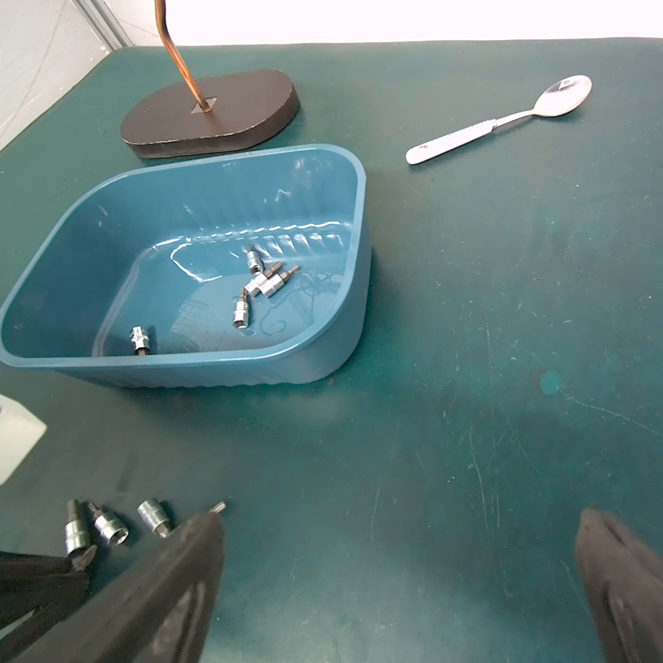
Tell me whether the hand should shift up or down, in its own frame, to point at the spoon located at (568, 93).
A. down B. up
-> B
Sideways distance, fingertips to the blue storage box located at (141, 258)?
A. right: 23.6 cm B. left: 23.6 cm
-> B
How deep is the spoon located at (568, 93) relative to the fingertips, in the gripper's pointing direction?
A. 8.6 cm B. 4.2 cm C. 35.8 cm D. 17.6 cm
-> C
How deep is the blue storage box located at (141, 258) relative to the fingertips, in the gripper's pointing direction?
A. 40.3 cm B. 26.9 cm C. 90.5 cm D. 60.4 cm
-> B
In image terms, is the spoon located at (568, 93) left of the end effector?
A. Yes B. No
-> B
